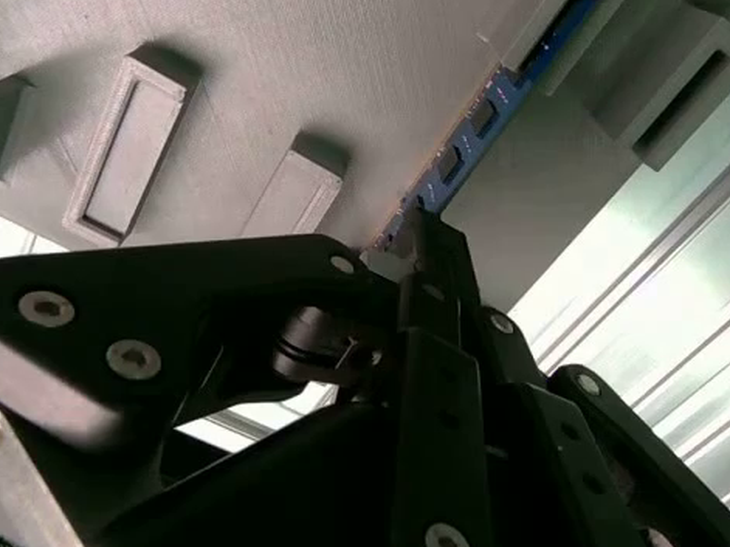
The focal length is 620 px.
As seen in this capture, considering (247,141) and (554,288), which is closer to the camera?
(247,141)

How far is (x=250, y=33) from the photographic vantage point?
0.537 ft

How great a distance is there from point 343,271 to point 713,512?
0.240 ft

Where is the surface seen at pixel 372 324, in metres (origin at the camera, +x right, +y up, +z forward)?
(0.001, -0.009, 0.112)

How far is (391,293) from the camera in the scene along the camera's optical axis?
0.121 meters

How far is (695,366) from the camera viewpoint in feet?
0.729

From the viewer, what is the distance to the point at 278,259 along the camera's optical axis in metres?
0.108

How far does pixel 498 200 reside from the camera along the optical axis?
18.6 centimetres

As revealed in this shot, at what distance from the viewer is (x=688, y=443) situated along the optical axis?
24.2 centimetres

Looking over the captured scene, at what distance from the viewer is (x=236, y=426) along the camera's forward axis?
9.80 inches

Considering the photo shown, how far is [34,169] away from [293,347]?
0.409ft

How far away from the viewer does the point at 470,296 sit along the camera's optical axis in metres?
0.131

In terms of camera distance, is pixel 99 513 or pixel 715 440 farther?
pixel 715 440

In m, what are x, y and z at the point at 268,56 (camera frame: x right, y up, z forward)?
(-0.026, 0.058, 0.167)

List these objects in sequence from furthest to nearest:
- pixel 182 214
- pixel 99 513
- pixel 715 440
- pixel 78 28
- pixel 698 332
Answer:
pixel 715 440, pixel 698 332, pixel 182 214, pixel 78 28, pixel 99 513

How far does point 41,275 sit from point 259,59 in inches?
4.15

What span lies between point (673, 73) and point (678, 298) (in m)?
0.095

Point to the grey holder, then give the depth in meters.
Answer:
(158, 113), 0.166 meters
